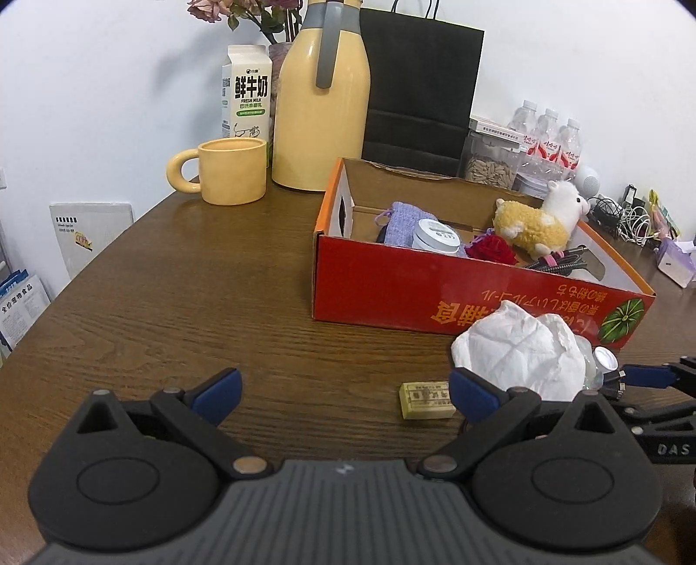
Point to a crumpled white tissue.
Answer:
(518, 348)

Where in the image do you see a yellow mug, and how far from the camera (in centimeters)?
[226, 172], 37.5 centimeters

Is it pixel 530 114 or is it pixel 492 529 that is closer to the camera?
pixel 492 529

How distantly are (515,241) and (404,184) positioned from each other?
16.2cm

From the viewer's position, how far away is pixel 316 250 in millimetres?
204

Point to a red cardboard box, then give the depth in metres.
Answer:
[435,300], 0.221 metres

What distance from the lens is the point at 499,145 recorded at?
50.3 cm

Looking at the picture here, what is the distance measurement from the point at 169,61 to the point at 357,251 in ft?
2.454

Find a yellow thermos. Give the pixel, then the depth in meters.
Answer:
(322,96), 0.381 meters

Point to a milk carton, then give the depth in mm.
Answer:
(246, 91), 451 mm

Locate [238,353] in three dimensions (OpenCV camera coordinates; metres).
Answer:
(-0.072, 0.043, 0.208)

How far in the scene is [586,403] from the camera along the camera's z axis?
0.243ft

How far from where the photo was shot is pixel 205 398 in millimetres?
101

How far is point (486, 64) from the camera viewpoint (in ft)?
1.720

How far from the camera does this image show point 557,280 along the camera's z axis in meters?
0.203

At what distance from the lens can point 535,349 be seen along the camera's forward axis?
0.171 m

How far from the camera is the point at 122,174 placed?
0.704 m

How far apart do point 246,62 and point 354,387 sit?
520 millimetres

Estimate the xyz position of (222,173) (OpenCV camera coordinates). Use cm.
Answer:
(-15.7, -15.0, 37.5)

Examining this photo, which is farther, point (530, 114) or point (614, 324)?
point (530, 114)

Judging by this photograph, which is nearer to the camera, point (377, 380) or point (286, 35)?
point (377, 380)

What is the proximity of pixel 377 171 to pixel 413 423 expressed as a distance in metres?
0.310

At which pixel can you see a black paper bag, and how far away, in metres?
(420, 83), 0.483 metres
